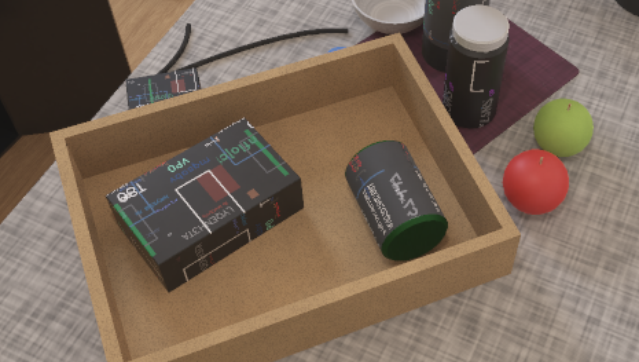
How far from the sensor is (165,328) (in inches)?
34.35

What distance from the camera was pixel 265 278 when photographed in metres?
0.90

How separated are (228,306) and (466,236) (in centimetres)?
26.0

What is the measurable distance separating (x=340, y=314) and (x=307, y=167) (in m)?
0.22

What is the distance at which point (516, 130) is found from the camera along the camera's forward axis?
1.01 m

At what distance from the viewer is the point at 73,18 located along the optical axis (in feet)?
6.44

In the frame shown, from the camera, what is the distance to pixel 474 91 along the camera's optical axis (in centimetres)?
95.2

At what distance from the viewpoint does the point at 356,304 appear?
0.82 meters

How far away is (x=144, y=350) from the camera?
86.0cm

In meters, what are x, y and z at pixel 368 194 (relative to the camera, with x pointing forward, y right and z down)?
(0.884, 0.051, 0.014)

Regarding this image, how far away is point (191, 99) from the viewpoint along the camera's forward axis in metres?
0.95

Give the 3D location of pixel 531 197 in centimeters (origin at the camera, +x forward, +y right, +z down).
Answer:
(89.3, 22.1, 1.7)

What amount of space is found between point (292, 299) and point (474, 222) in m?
0.21

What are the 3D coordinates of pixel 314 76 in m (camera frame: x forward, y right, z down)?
(0.990, -0.006, -0.118)

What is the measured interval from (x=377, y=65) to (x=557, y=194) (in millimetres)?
263

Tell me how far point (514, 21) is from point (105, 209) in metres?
0.56

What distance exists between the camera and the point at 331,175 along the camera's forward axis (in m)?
0.97
